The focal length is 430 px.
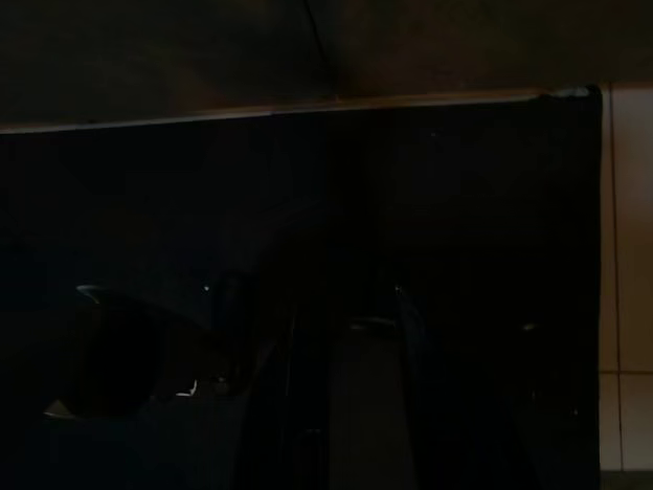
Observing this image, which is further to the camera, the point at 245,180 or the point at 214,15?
the point at 245,180

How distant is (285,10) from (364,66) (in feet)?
0.501

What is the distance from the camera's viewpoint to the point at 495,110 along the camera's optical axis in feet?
1.975

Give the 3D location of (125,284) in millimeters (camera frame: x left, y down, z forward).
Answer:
(334, 64, 700)

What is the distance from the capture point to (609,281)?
0.592 m

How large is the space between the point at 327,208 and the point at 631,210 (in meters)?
0.431

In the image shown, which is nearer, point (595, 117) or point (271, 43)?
point (271, 43)

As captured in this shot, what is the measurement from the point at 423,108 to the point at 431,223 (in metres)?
0.169

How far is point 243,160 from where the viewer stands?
0.663 meters

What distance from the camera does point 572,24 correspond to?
0.420 metres

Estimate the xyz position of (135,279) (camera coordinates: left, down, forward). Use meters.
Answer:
(0.314, 0.054, 0.695)

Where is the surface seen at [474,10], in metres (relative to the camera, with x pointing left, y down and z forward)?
(-0.139, -0.220, 0.388)

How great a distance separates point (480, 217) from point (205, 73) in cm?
42.1

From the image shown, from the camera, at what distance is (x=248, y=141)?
659mm

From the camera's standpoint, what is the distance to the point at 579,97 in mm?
593

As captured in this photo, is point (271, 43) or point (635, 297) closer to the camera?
point (271, 43)

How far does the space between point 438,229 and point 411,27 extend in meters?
0.289

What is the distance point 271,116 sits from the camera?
65.0cm

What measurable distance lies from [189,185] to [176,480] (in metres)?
0.478

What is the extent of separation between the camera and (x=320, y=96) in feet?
2.011

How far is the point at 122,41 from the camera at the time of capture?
17.15 inches
